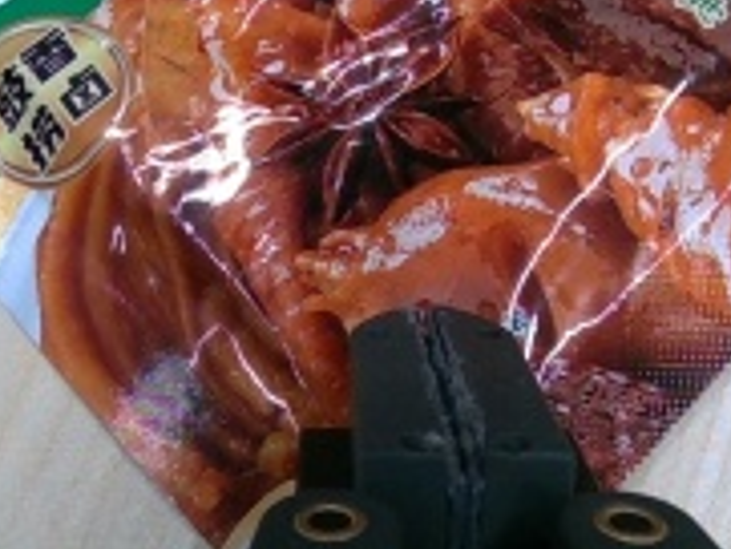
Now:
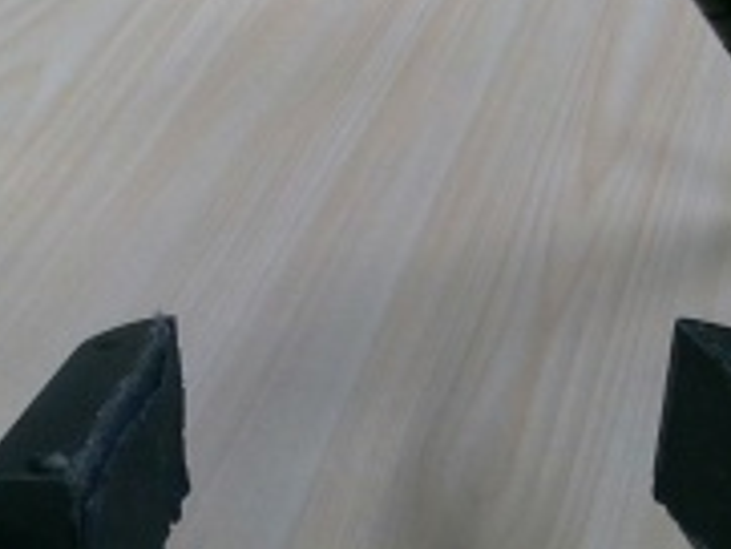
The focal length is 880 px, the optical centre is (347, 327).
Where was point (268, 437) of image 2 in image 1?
out of view
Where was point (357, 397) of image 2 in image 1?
out of view
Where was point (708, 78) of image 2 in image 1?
out of view
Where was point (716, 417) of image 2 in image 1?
on the gripper
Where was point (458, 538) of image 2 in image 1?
out of view
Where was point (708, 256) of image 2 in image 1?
out of view
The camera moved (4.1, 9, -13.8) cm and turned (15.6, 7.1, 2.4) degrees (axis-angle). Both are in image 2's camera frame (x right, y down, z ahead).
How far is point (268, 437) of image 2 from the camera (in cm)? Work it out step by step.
Match in image 1: out of view, so can't triangulate
Depth by eye ≈ 19.2 cm
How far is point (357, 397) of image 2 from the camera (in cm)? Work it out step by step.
Match in image 1: out of view, so can't triangulate
Depth by eye ≈ 20.0 cm
